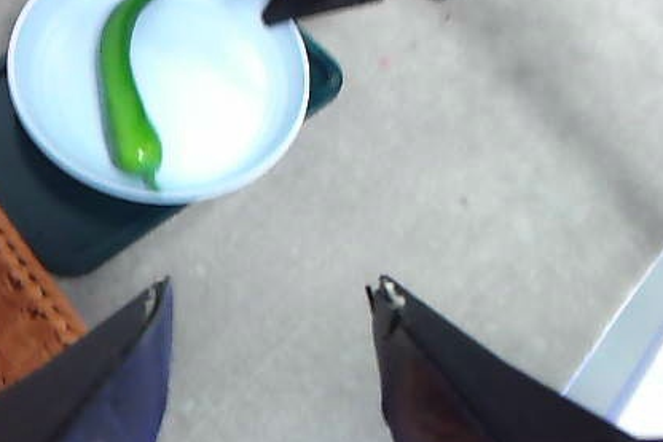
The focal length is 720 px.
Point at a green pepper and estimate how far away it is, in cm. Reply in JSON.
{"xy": [133, 142], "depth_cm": 46.4}
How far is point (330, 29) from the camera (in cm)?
59.7
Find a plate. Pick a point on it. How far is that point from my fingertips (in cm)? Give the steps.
Where the fingertips would meet: pixel (274, 302), depth ≈ 13.3 cm
Plate: pixel (222, 78), depth ≈ 53.8 cm
Ahead = object depth - fingertip depth = 53.8 - 13.3 = 40.5 cm
Right of the fingertips ≈ -3.9 cm
Down from the fingertips ≈ -8.4 cm
Straight-line distance = sqrt(ahead^2 + right^2 + down^2) = sqrt(40.5^2 + (-3.9)^2 + (-8.4)^2) = 41.5 cm
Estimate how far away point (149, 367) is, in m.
0.11
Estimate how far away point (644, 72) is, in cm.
65.2
